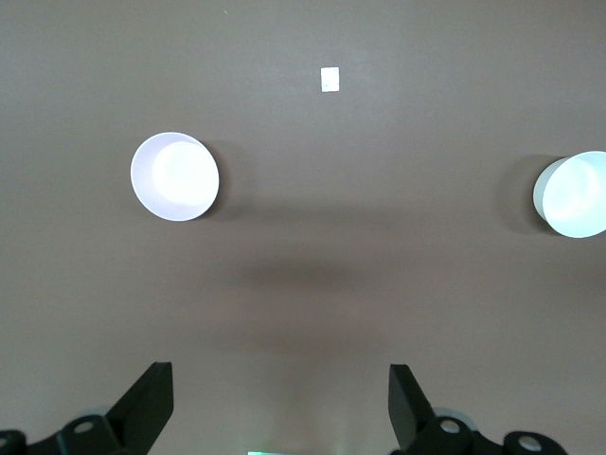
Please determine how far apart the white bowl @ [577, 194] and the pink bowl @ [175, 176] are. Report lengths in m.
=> I get 0.574 metres.
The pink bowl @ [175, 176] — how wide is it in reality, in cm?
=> 11.8 centimetres wide.
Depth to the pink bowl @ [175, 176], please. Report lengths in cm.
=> 53.0 centimetres or so.
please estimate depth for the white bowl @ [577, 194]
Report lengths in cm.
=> Looks like 51.5 centimetres.
